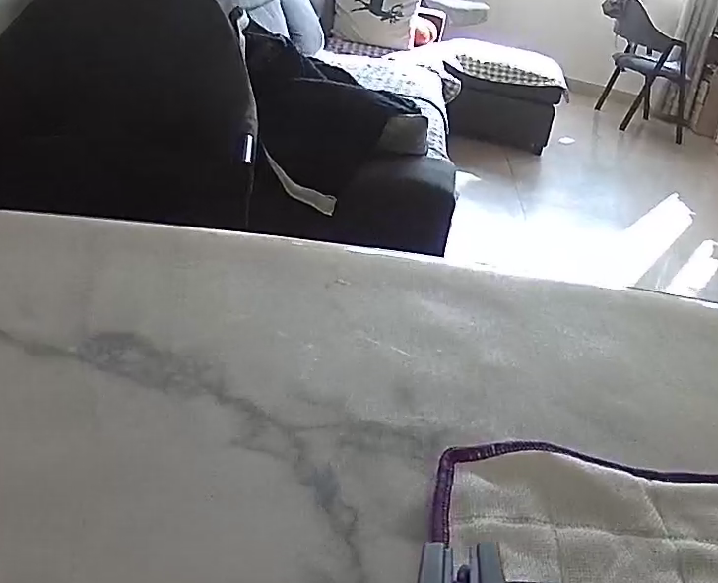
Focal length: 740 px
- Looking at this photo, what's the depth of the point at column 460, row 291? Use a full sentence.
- The point at column 460, row 291 sits 416 mm from the camera.
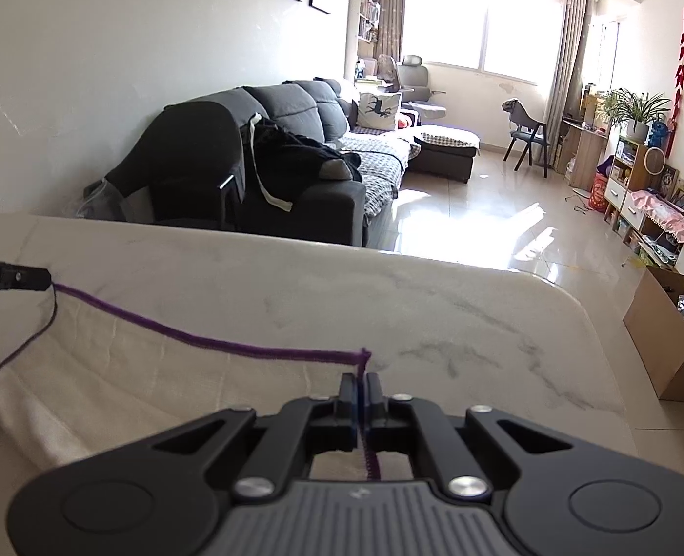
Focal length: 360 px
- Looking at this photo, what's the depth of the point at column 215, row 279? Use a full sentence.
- The point at column 215, row 279 sits 336 mm from the camera.
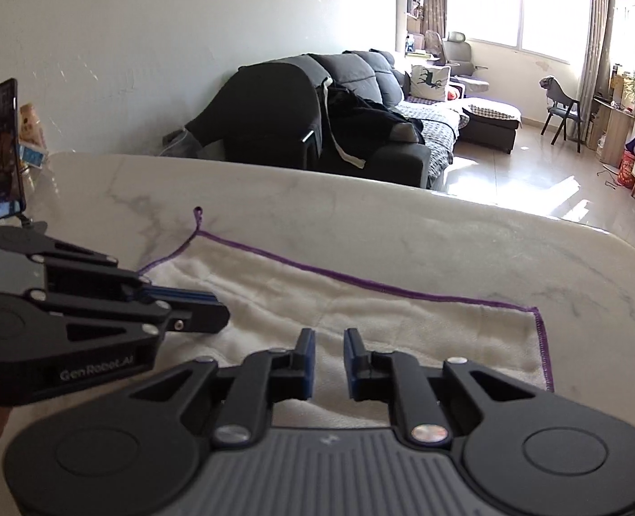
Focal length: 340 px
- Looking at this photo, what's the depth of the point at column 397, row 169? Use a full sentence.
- The point at column 397, row 169 sits 1057 mm from the camera.
